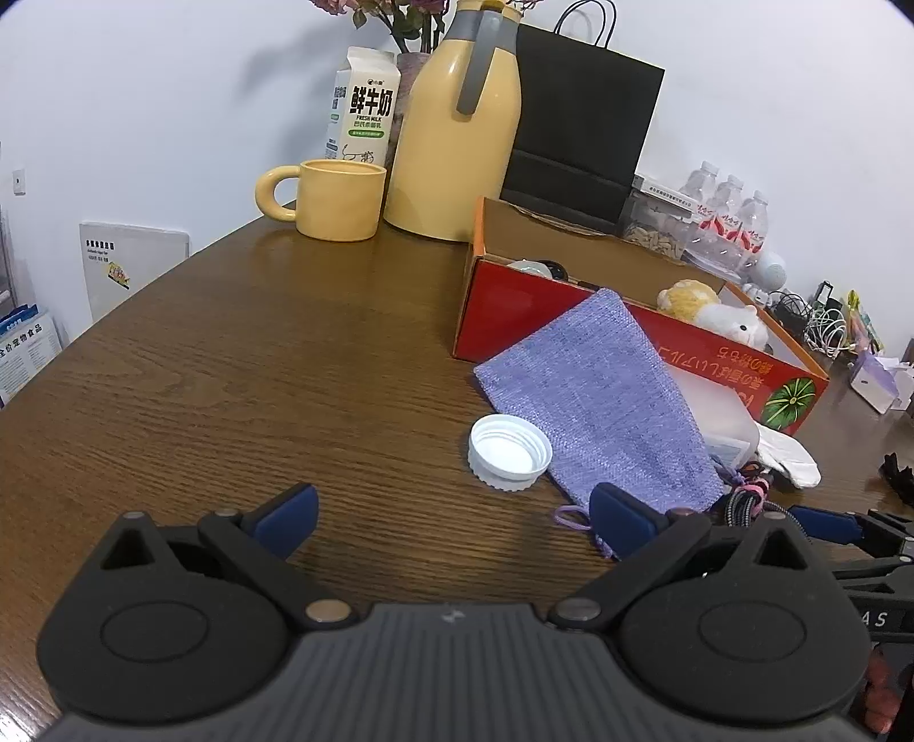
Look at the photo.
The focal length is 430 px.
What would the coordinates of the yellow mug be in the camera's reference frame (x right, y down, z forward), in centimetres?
(-11.7, -18.6, 39.1)

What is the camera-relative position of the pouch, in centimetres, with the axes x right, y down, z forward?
(8.0, 1.6, 22.2)

